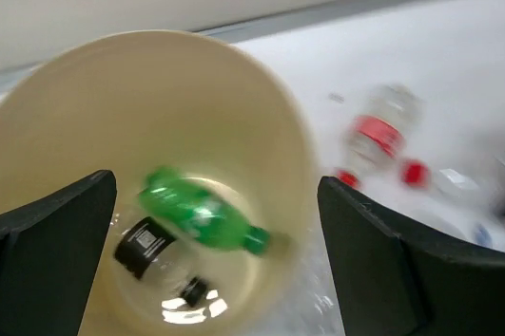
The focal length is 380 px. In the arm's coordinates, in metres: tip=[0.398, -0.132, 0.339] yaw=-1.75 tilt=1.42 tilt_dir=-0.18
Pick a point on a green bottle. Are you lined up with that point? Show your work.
Green bottle: at (174, 198)
Going straight down, the gripper lands at: (226, 297)
Gap right in the picture ≈ -0.049 m
Gap up in the picture ≈ 0.071 m
Picture right, in the arm's axes = (cos(yaw), sin(yaw)) = (cos(-1.75), sin(-1.75)) = (-0.178, -0.984)
Picture up, in the arm's axes = (-sin(yaw), cos(yaw)) = (0.984, -0.178)
Move = gap right · picture right + gap up · picture up = -0.049 · (-0.178, -0.984) + 0.071 · (0.984, -0.178) = (0.079, 0.036) m
Goal = tip + move = (0.398, -0.132) + (0.079, 0.036) = (0.477, -0.096) m
Distance to move = √(0.079² + 0.036²) = 0.087 m
Lined up (within 0.02 m)? 0.087 ≥ 0.02, so no
